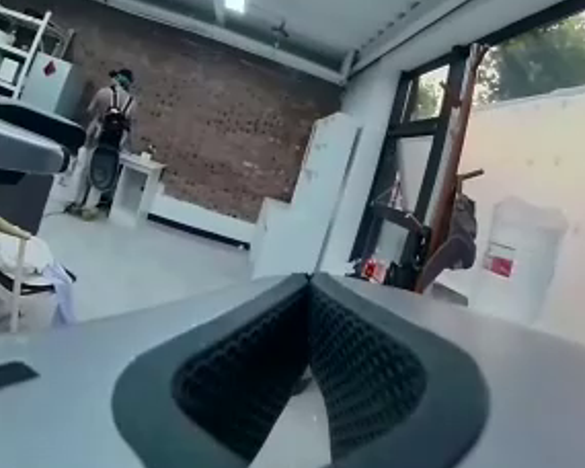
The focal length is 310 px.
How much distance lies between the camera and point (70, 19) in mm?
3158

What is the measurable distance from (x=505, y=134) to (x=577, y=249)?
2.848 feet

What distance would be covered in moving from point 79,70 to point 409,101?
158.04 inches

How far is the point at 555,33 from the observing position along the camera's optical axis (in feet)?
3.981

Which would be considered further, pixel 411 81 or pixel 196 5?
pixel 196 5

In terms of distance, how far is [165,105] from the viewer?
3.706 m

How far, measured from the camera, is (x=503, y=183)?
1637 millimetres

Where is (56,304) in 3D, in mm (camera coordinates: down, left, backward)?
(357, 978, -1206)

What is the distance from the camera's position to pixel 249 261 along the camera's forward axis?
3.894m

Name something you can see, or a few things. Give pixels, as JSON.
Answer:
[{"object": "stand", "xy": [450, 154]}]

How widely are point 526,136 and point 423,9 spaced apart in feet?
4.567

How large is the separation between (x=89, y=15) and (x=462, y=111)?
488.9 cm

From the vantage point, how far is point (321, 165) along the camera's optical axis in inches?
123.93

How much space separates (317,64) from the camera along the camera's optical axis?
359.4cm

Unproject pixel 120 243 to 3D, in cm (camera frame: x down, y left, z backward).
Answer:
(16.4, 166.6, -293.6)

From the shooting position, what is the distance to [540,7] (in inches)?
47.25

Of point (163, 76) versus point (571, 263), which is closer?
point (571, 263)

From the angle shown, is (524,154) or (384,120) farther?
(384,120)
